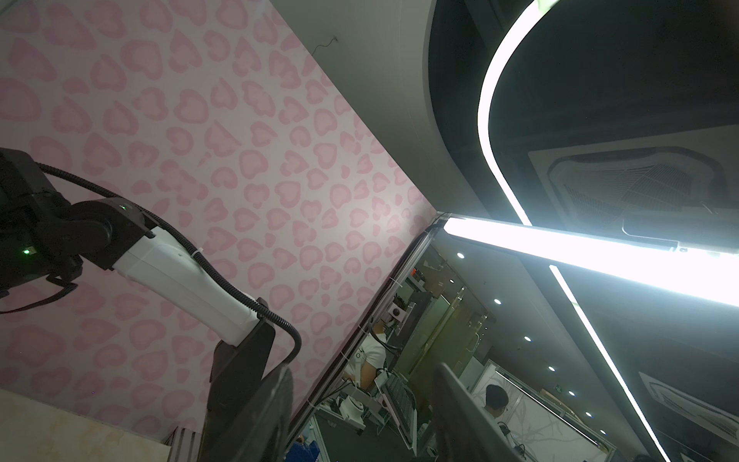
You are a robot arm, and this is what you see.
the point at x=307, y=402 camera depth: 81.7 cm
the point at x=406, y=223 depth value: 90.1 cm
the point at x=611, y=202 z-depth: 182.2 cm
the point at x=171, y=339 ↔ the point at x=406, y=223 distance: 74.0 cm
